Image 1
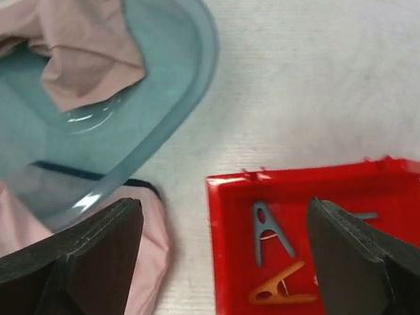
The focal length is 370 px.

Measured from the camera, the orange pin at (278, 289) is 310 millimeters away.
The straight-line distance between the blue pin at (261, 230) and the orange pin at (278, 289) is 50 millimeters.
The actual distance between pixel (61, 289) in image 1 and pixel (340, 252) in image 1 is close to 76 millimeters.
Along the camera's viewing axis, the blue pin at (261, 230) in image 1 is 317 millimeters out.
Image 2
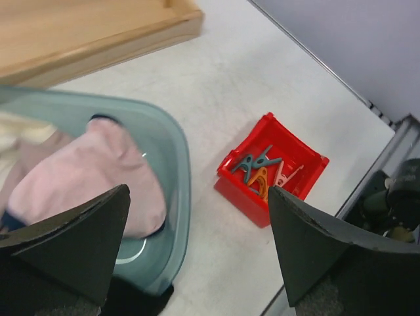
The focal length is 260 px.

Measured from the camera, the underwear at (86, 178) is 311 millimeters away.
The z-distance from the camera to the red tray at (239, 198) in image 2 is 378 millimeters.
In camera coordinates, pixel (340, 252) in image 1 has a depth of 108 millimeters.
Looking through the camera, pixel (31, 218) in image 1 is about 265 millimeters away.
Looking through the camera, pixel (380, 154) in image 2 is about 540 millimeters away.
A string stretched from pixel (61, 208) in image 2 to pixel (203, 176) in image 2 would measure 207 millimeters.
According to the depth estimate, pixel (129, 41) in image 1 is 369 millimeters from the camera.
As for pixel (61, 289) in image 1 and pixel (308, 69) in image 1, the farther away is pixel (308, 69) in image 1.
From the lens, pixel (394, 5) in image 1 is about 345 millimeters away.
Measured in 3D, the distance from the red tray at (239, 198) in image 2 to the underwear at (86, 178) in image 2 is 208 millimeters.
